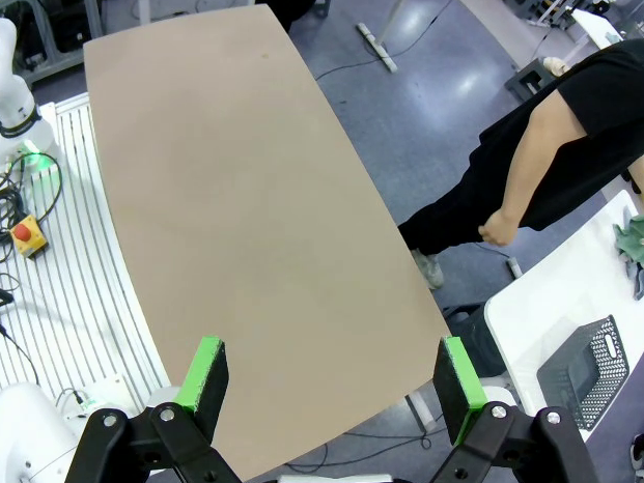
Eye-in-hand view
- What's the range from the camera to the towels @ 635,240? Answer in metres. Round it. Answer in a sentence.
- I'd say 1.1 m.
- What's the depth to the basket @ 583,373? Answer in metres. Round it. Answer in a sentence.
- It's about 0.9 m away.
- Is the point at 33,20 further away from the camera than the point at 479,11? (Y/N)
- N
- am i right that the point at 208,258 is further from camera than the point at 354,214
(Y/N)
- N
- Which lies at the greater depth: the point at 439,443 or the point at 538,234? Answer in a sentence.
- The point at 538,234 is farther.
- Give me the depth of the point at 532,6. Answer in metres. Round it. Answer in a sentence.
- The camera is 3.5 m from the point at 532,6.
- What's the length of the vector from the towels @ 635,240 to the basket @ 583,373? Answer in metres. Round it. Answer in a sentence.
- I'd say 0.6 m.
